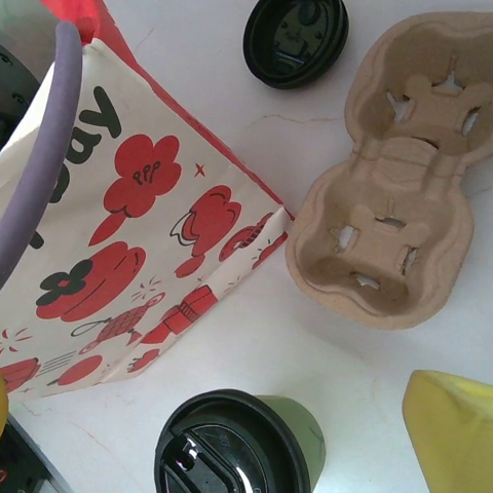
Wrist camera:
Input: Measuring the gap starting at the gripper and ending at the loose black lid, which direction would the ruler point, from the camera's view, right or left?
(a) right
(b) left
Output: a
Input: If this photo were flipped top to bottom, which half would the part of the brown cardboard cup tray near (383, 221) appear in, left or right?
(a) left
(b) right
Output: b
